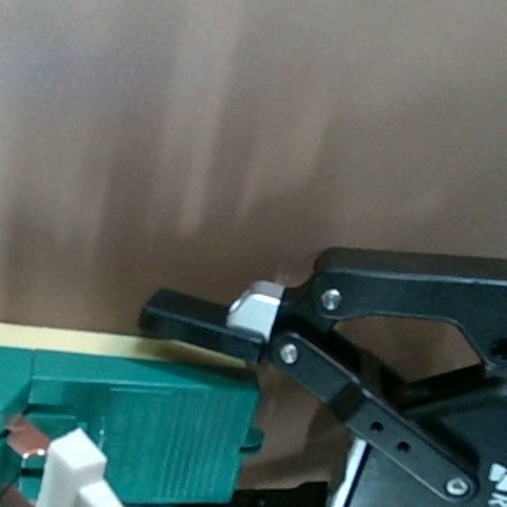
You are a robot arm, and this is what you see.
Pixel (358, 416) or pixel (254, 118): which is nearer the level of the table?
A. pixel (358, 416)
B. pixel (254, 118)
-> B. pixel (254, 118)
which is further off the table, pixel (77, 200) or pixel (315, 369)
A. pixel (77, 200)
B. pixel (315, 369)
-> B. pixel (315, 369)
